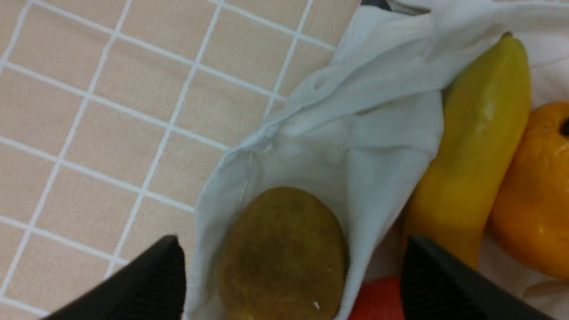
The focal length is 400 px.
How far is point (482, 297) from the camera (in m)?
0.082
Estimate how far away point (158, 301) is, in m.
0.096
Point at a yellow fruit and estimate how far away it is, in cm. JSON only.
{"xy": [476, 150], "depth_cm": 16.0}
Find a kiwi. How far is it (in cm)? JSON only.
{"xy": [285, 256], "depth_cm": 13.8}
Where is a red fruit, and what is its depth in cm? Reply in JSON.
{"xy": [378, 300], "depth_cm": 15.5}
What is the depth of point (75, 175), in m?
0.217
